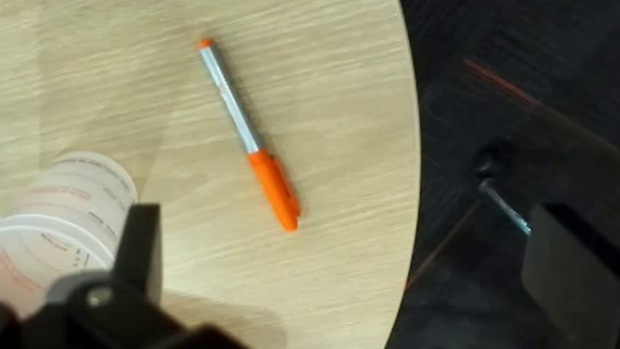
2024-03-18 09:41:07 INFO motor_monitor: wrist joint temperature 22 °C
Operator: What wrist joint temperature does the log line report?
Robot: The log line reports a wrist joint temperature of 22 °C.
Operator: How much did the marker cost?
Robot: The photo doesn't show what the marker cost, so I can't tell.
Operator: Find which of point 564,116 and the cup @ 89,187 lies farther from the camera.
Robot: Point 564,116.
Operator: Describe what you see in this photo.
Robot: A marker with an orange cap and a silver-grey barrel lies on a light wood-look tabletop, next to a pale translucent cup with printed markings. Past the table's edge is a dark floor, and black gripper parts show at the edges of the view.
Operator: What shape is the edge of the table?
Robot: The visible edge of the table is curved.
